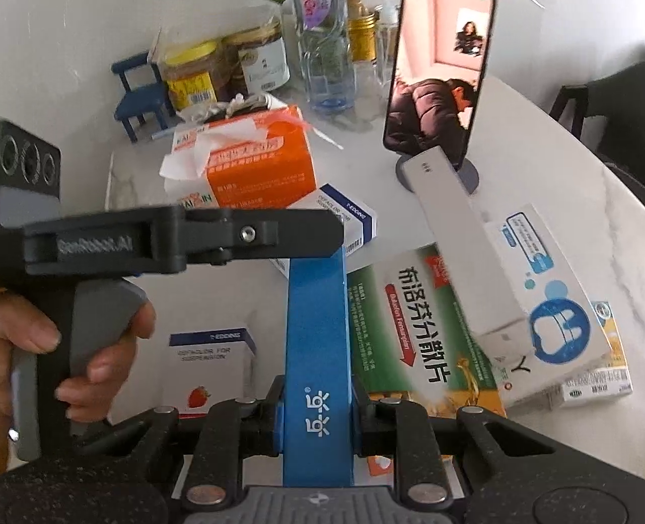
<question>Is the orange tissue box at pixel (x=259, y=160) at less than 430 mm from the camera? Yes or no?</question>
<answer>yes</answer>
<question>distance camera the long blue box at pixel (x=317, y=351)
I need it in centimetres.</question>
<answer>The long blue box at pixel (x=317, y=351) has a depth from the camera of 12.6 cm.</answer>
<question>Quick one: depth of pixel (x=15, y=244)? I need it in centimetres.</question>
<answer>Seen from the camera, pixel (x=15, y=244) lies at a depth of 11.0 cm.</answer>
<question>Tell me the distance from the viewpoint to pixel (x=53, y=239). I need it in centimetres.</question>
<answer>The distance between the lens and pixel (x=53, y=239) is 10.6 cm.</answer>
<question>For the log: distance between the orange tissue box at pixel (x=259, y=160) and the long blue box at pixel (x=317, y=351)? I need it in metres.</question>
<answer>The distance separating the orange tissue box at pixel (x=259, y=160) and the long blue box at pixel (x=317, y=351) is roughly 0.217 m.</answer>
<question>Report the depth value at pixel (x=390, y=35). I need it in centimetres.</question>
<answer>From the lens, pixel (x=390, y=35) is about 42.0 cm away.</answer>
